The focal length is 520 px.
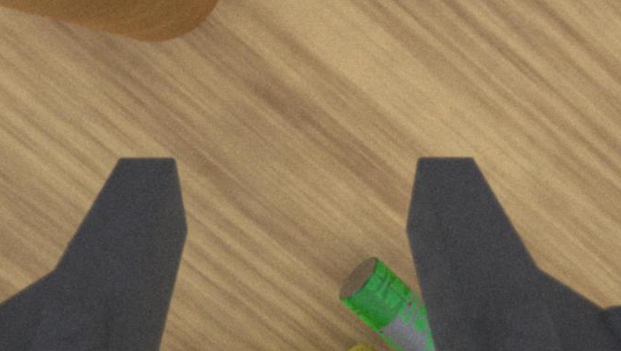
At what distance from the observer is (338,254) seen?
0.138m

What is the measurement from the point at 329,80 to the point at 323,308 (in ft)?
0.200

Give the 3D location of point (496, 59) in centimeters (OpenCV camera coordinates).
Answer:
(4.7, -2.9, 13.0)

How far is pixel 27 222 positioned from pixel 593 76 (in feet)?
0.494

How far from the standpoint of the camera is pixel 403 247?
138 millimetres

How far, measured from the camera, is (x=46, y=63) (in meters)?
0.129

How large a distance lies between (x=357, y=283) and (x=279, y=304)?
25 mm

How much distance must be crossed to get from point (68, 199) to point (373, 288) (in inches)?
3.22

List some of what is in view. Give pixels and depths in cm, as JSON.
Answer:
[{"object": "battery", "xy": [392, 314], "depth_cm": 12.6}]

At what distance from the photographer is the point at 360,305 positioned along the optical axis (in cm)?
12.7

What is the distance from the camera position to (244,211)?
13.6cm

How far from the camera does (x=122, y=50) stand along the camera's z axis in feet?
0.422

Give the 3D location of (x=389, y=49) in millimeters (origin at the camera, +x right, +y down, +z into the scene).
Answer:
(20, -31, 129)

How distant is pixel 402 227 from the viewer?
0.450 ft

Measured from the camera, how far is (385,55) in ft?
0.424
